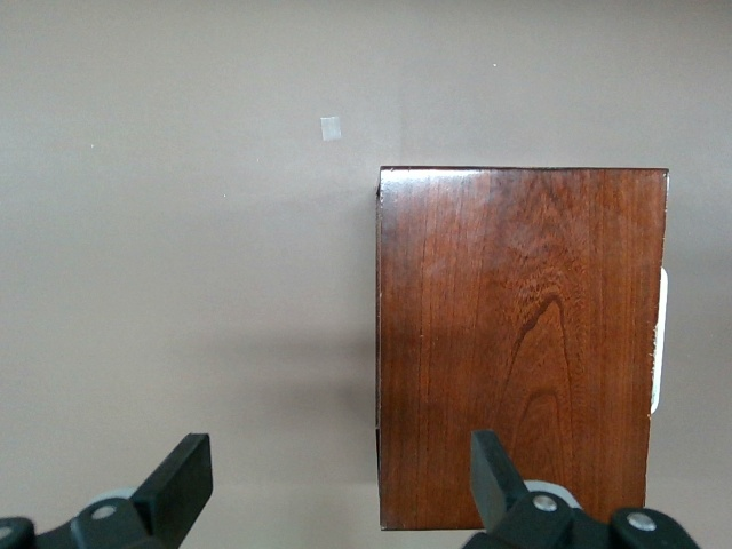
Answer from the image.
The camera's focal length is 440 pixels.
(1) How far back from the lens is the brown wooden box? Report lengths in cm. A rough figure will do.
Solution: The brown wooden box is at a depth of 40 cm.
